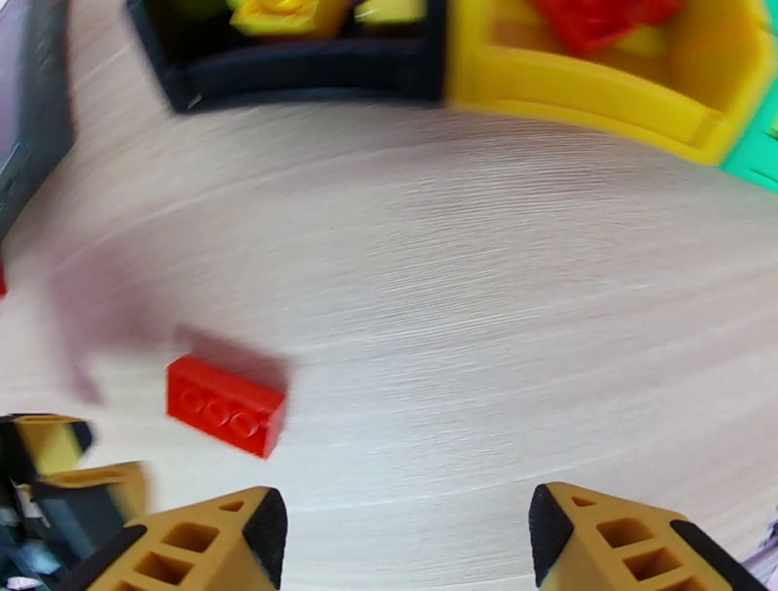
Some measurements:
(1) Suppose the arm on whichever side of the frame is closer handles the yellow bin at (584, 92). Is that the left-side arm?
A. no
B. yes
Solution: A
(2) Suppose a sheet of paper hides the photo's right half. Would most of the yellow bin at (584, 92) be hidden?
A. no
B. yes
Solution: B
